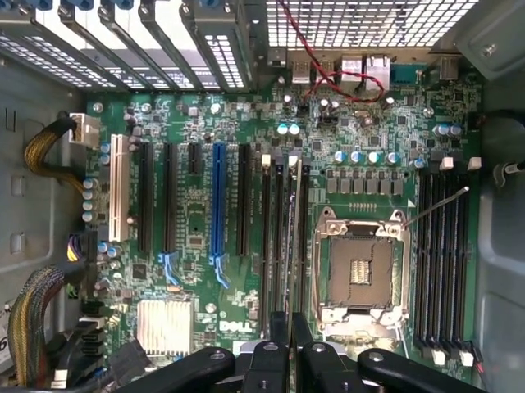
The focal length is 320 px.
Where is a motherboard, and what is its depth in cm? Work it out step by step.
Location: (235, 208)
Edges: (84, 213), (476, 227)
Size in the image = √((476 − 84)² + (227 − 213)²) = 392 px
Actual size ≈ 31.8 cm
Distance = focal length × actual size / size in the image = 320 × 31.8 / 392 = 26.0 cm
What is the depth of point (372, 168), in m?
0.260
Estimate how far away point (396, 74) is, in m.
0.249
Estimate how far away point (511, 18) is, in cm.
16.2
